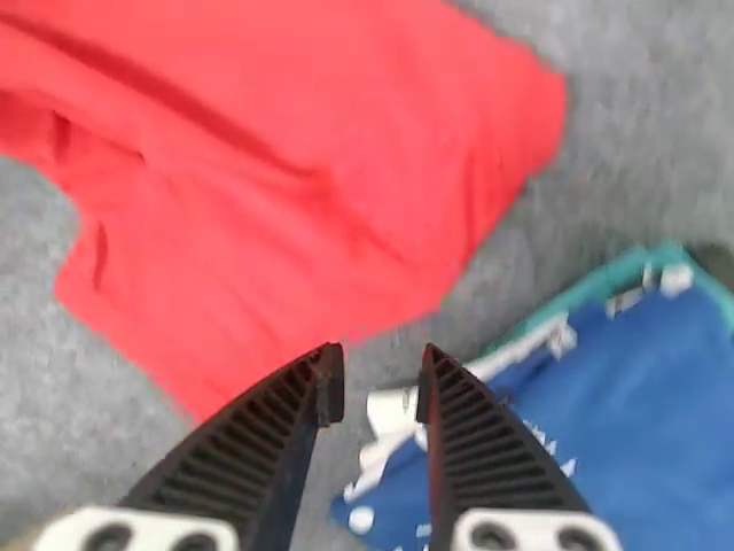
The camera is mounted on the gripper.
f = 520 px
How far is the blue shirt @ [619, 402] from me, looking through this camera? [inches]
8.2 in.
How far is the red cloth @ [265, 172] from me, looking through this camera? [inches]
9.0 in.
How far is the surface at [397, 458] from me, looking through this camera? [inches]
9.0 in.
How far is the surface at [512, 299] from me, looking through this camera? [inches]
10.1 in.
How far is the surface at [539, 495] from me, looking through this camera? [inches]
3.2 in.
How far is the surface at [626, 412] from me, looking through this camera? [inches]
8.3 in.
